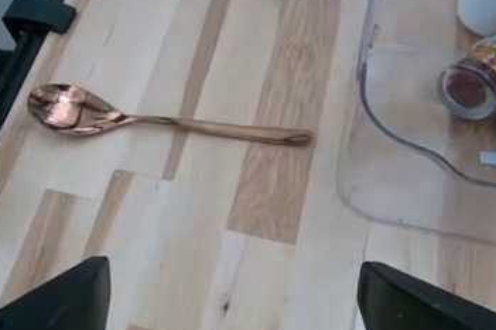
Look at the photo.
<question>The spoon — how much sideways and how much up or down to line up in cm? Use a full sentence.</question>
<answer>To point right at the spoon, I need to shift 10 cm to the left and 0 cm up.</answer>
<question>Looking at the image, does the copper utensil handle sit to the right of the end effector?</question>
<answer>Yes</answer>
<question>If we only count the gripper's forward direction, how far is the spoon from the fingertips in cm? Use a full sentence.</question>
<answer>Moving straight along its axis, the tool tip reaches the level of the spoon after 24 cm.</answer>
